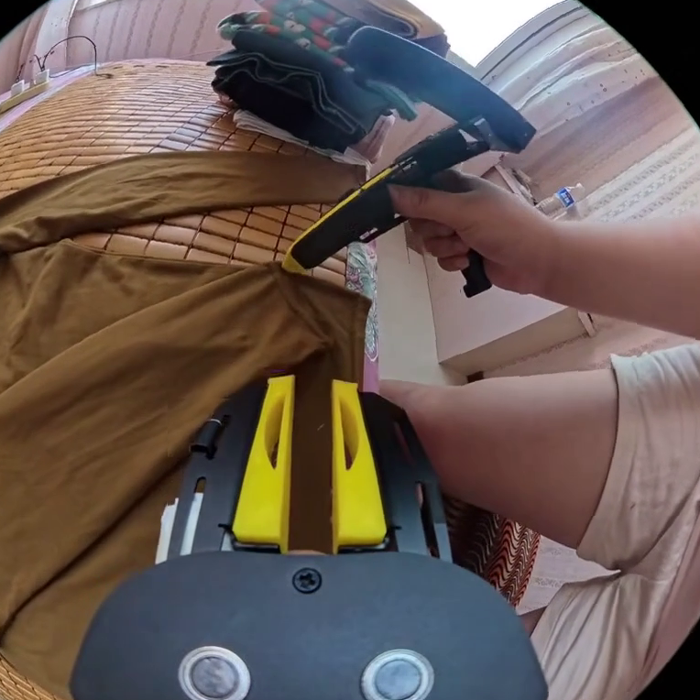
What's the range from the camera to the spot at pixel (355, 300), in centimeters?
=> approx. 32.9 cm
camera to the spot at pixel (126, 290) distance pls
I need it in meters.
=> approx. 0.186 m
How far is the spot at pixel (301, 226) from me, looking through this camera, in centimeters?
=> approx. 34.6 cm
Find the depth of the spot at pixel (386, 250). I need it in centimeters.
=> approx. 159.0 cm
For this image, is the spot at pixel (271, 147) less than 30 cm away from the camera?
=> no
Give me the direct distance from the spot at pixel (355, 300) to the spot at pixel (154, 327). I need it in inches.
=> approx. 9.1 in
